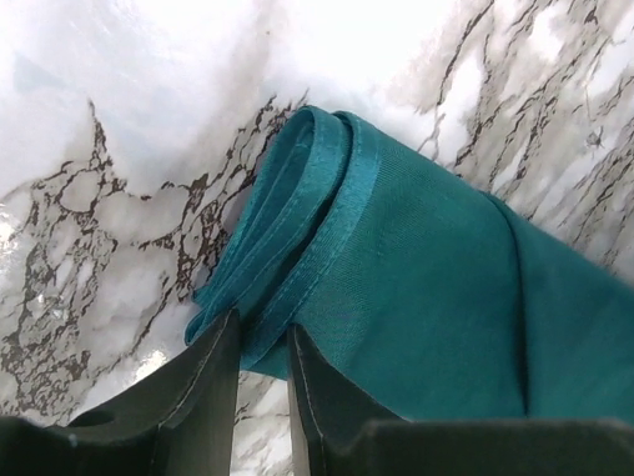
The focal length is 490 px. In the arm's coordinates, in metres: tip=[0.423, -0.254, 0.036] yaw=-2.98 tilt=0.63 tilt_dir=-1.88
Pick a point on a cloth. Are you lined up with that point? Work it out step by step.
Cloth: at (449, 309)
Where the gripper would land if lowered vertically: (259, 333)
Gap right in the picture ≈ 0.068 m
Gap up in the picture ≈ -0.001 m
Picture right, in the arm's axes = (cos(yaw), sin(yaw)) = (cos(-2.98), sin(-2.98)) = (-0.987, -0.161)
Picture up, in the arm's axes = (-sin(yaw), cos(yaw)) = (0.161, -0.987)
Move = gap right × picture right + gap up × picture up = 0.068 × (-0.987, -0.161) + (-0.001) × (0.161, -0.987) = (-0.067, -0.010) m
Target = tip + move = (0.423, -0.254) + (-0.067, -0.010) = (0.356, -0.264) m
Distance to move = √((-0.067)² + (-0.010)²) = 0.068 m
Lined up (within 0.02 m)? 0.068 ≥ 0.02, so no
